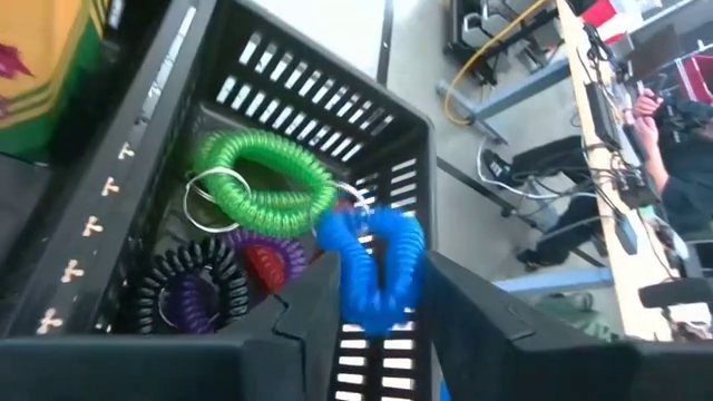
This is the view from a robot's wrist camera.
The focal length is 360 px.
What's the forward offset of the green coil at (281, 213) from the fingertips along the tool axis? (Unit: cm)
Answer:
3.5 centimetres
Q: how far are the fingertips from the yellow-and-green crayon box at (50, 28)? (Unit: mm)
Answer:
97 millimetres
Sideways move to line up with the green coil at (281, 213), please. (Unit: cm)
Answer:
left 3.9 centimetres
